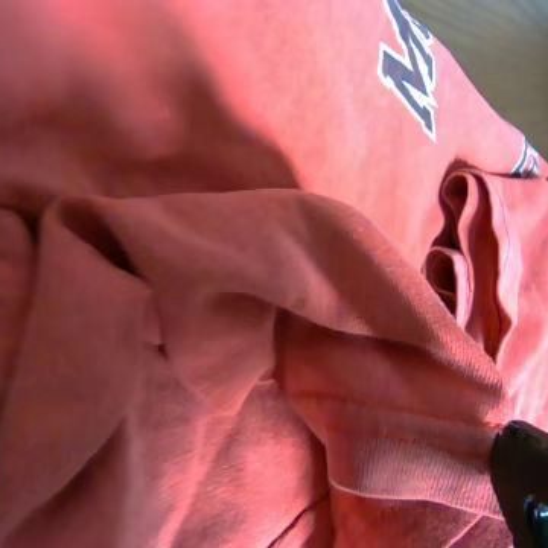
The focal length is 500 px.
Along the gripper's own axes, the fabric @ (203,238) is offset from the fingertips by 10 mm to the left, 35 mm up and 21 mm forward.
